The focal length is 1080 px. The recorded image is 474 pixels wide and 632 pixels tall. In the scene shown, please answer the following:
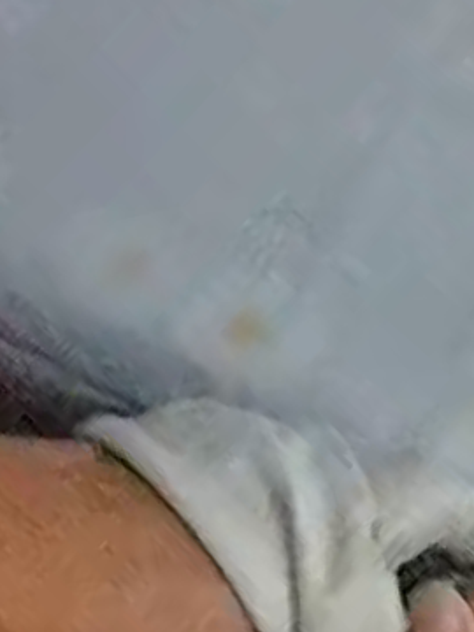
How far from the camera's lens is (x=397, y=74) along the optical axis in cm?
43.6

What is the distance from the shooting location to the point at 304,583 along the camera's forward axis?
0.829ft

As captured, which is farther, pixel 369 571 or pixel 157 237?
pixel 157 237

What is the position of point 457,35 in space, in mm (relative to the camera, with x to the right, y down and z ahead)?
(93, -118, 446)

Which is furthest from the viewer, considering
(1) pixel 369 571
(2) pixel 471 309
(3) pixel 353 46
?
(3) pixel 353 46

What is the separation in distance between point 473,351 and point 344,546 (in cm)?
14.6

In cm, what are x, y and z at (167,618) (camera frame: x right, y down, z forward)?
(-1.6, 6.8, 25.3)

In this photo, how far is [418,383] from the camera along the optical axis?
1.229 feet

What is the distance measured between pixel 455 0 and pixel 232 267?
163 mm

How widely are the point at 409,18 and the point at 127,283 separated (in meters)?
0.170

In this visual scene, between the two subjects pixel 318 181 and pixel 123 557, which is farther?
pixel 318 181

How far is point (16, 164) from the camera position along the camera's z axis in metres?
0.412

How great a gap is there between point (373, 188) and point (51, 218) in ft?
0.401

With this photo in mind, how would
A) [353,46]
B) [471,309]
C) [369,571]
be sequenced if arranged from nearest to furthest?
[369,571] < [471,309] < [353,46]

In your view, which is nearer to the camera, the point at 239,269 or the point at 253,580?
the point at 253,580

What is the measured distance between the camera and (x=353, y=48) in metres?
0.439

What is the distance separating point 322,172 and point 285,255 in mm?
40

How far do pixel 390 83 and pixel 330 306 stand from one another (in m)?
0.107

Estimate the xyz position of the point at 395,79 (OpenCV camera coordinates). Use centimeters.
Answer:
(6.5, -9.6, 43.4)

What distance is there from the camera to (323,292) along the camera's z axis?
1.272ft

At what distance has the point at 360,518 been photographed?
26.3 centimetres

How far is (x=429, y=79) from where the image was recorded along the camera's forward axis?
435 mm

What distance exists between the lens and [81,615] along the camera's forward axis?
250 mm
